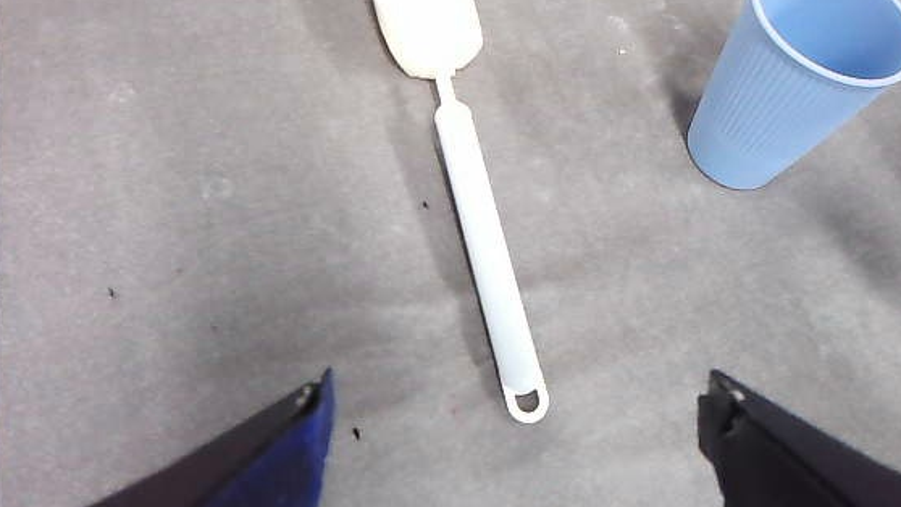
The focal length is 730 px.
[INFO] claw alignment to the cup @ 798,79 (millimeters; count right and up as positive): [123, 28]
[INFO] the whole brush @ 459,136 forward distance from tips along the gripper's axis (millimeters): 252
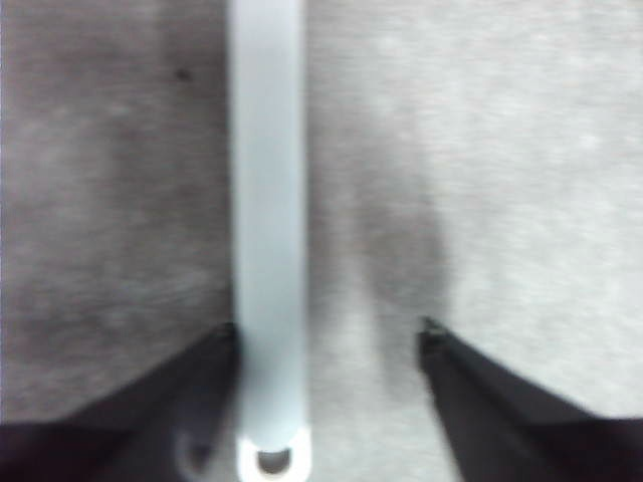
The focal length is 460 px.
[INFO] claw alignment to the grey handle @ 266,231 (millimeters; count right and up as positive): [-16, 33]
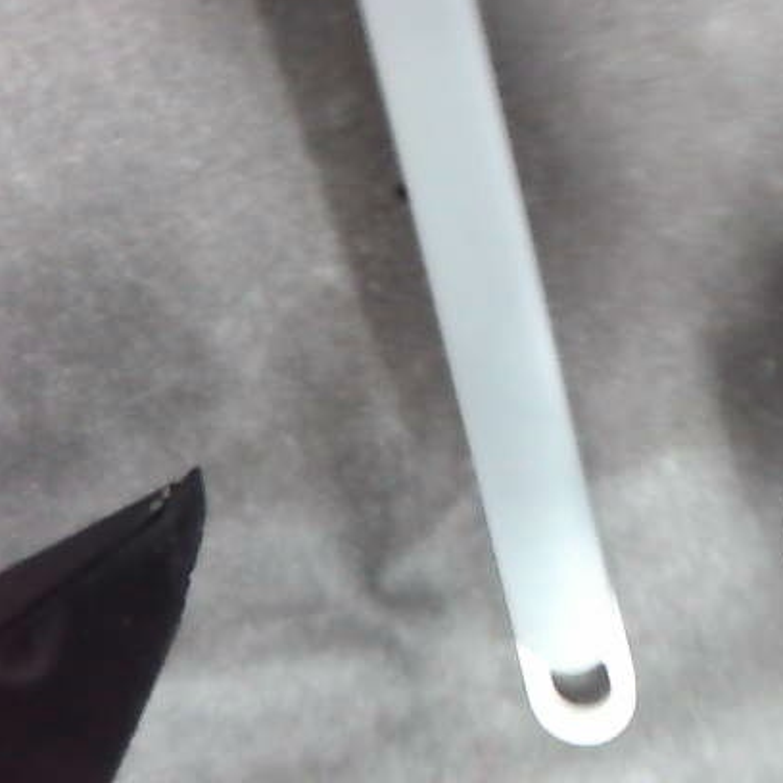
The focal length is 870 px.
[INFO] claw alignment to the handle @ 478,304 (millimeters; positive means right and up): [-4, 23]
